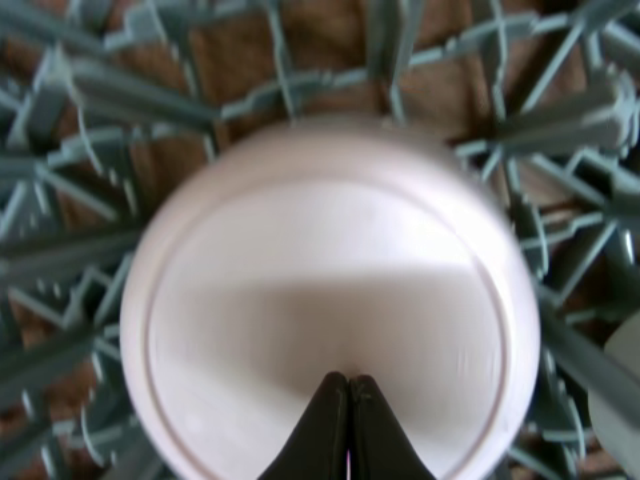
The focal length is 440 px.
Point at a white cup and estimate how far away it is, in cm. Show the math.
Location: (327, 262)
Endpoints: (123, 301), (534, 301)
Size in pixels = 534 - 123 = 411 px
Physical size ≈ 9.9 cm
Distance from the camera = focal length · physical size / size in pixels = 440 · 9.9 / 411 = 10.6 cm
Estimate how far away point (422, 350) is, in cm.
10.0
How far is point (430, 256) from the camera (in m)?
0.098
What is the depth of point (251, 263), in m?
0.101
